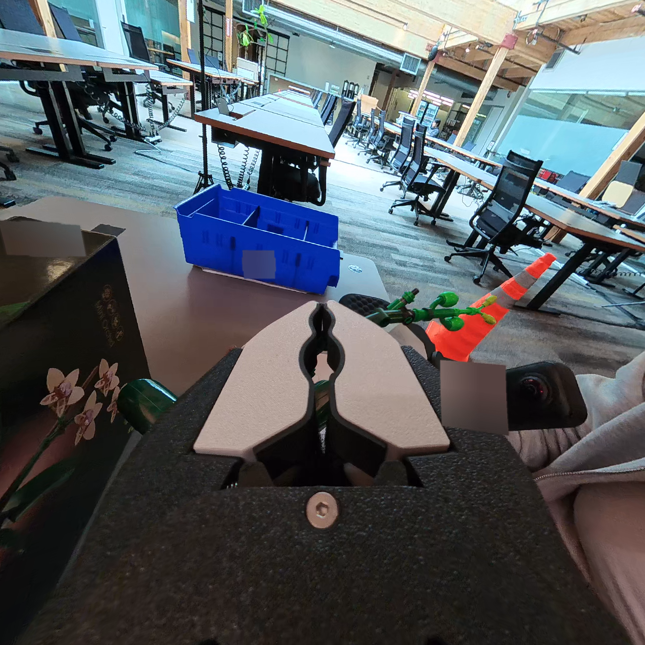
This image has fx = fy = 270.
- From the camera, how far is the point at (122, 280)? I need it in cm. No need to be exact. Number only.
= 21
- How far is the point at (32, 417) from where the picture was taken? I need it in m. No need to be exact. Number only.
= 0.15
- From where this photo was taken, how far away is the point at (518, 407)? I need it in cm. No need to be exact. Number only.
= 20
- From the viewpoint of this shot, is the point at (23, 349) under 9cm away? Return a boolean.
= false
